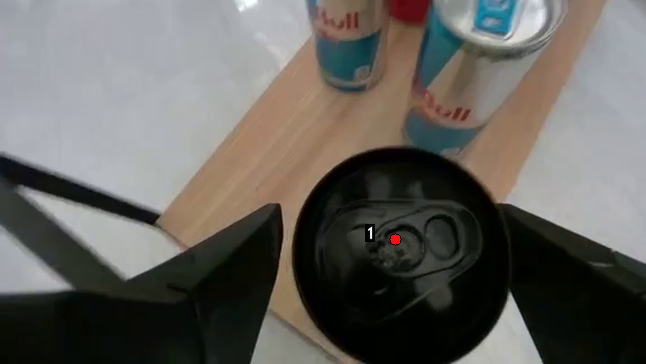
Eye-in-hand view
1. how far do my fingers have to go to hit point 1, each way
0.000 meters to the right, 0.001 meters down and 0.006 meters back in the gripper frame.
